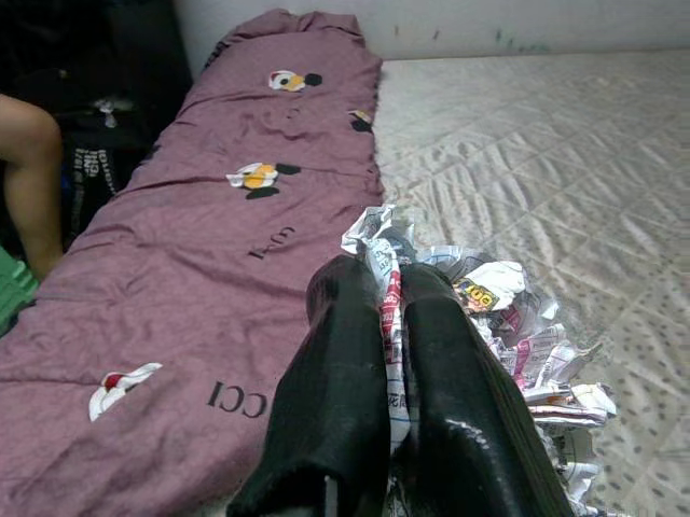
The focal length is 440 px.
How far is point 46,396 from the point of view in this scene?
1.426 feet

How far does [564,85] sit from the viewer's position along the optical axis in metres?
1.08

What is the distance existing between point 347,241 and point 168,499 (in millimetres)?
329

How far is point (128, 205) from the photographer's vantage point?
2.410 feet

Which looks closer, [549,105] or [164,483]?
[164,483]

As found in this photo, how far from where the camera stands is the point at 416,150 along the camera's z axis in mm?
857

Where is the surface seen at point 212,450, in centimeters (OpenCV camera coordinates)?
(-10.5, 15.6, 35.0)

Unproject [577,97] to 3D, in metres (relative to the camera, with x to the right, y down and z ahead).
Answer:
(0.545, -0.371, 1.017)

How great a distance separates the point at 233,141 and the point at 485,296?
2.835ft

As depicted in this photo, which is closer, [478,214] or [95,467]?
[95,467]

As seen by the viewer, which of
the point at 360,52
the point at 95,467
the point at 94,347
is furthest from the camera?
the point at 360,52

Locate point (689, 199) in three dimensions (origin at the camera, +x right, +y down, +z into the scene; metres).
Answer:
(0.535, -0.088, 0.676)

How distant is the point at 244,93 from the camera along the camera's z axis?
3.423 ft

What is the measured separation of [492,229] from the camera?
2.127ft

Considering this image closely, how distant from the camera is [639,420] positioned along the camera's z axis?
409 mm

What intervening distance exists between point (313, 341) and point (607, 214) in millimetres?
720

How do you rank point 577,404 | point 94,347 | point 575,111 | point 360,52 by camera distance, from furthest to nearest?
point 360,52
point 575,111
point 94,347
point 577,404

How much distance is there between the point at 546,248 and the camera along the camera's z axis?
0.61 metres

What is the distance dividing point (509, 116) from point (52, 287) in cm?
90.4

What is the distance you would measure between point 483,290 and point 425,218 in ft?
1.93

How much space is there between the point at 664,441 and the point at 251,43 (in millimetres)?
1220

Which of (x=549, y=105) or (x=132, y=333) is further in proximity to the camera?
(x=549, y=105)

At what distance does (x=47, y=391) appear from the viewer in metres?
0.44
